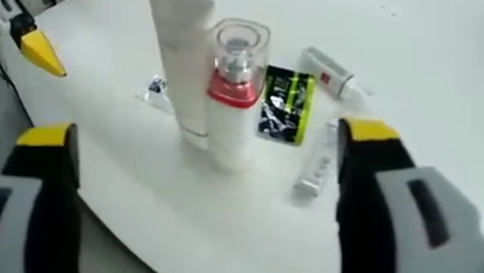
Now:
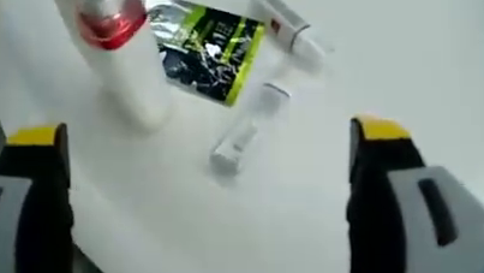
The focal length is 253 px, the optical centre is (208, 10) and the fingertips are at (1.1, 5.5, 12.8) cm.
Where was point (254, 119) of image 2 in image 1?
[327, 152]
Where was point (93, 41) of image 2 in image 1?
[223, 99]
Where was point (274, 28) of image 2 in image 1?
[324, 79]
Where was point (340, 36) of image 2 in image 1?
[377, 81]
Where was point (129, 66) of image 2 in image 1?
[241, 120]
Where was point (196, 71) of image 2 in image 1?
[265, 120]
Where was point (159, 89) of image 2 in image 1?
[249, 137]
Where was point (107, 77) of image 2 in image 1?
[217, 128]
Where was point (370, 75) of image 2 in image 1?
[402, 110]
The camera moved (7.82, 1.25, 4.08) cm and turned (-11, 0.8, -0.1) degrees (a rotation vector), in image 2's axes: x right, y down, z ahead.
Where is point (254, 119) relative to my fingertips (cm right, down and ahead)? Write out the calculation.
Same point in image 1: (327, 152)
Lens distortion: too large to triangulate
Depth by eye ~ 18.7 cm
Right of the camera ~ 3.7 cm
Down from the camera ~ 8.8 cm
From the fingertips = (right, down, depth) - fingertips = (3.7, 8.8, 18.7) - (1.1, 5.5, 12.8) = (2.6, 3.3, 5.9) cm
Between the fingers? no
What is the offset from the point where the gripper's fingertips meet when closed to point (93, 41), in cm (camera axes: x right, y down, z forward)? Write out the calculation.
Same point in image 1: (223, 99)
Lens distortion: too large to triangulate
Depth by eye ~ 13.5 cm
Right of the camera ~ -6.7 cm
Down from the camera ~ 1.8 cm
From the fingertips = (right, down, depth) - fingertips = (-6.7, 1.8, 13.5) - (1.1, 5.5, 12.8) = (-7.8, -3.7, 0.7) cm
Between the fingers? no
